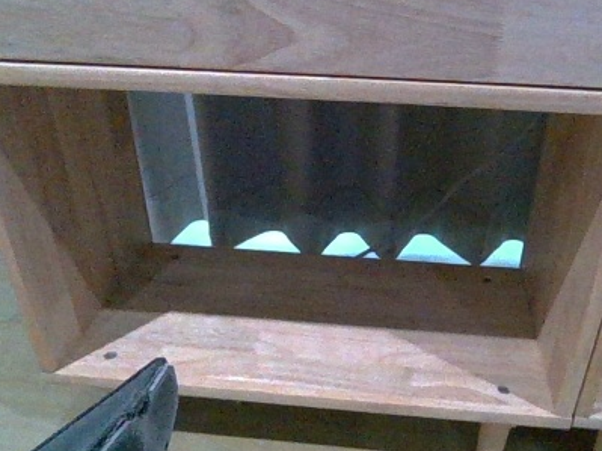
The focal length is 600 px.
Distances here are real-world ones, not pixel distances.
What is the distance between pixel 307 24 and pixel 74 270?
43.5 cm

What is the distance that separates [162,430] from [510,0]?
394 millimetres

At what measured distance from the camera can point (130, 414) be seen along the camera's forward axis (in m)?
0.085

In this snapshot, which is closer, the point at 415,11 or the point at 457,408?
the point at 415,11

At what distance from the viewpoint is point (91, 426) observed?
0.271 ft

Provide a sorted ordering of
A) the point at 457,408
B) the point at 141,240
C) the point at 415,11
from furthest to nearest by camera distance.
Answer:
1. the point at 141,240
2. the point at 457,408
3. the point at 415,11

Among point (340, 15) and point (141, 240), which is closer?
point (340, 15)

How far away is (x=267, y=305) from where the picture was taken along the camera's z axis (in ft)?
2.577

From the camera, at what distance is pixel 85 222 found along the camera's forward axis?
0.736m

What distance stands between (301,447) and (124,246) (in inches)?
13.98

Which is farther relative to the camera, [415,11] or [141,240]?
[141,240]

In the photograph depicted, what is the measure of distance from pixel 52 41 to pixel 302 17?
0.199 m

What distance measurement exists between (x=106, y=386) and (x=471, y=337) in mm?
430

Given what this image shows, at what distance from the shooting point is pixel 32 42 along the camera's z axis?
49.4 centimetres

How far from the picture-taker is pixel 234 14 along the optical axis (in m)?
0.449

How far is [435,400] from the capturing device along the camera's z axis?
62.7cm

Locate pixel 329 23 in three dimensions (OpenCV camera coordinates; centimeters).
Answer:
(2.1, -14.4, 43.7)

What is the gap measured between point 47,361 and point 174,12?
43.2 centimetres

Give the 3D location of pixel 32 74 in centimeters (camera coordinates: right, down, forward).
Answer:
(-20.6, -11.6, 49.3)

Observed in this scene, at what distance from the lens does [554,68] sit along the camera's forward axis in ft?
1.388

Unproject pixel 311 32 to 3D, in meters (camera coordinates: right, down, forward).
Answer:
(0.009, -0.139, 0.443)

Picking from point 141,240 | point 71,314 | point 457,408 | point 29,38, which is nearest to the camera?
point 29,38

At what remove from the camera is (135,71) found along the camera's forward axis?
47.6cm
